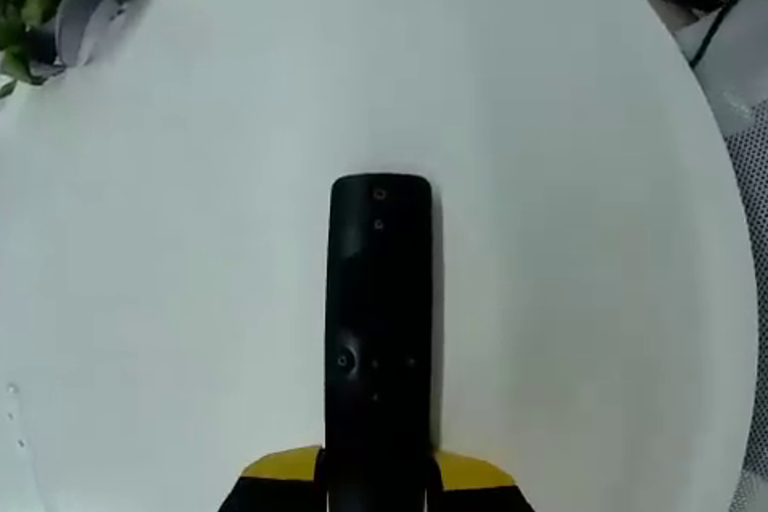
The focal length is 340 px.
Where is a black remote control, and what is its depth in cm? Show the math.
Location: (380, 226)
Edge pixels: (326, 366), (430, 366)
Span in the image = 430 - 326 = 104 px
Physical span ≈ 3.6 cm
Depth = focal length * physical span / span in the image = 340 * 3.6 / 104 = 11.8 cm
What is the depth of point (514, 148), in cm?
13.2
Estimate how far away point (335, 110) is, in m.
0.145
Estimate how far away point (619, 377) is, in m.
0.116
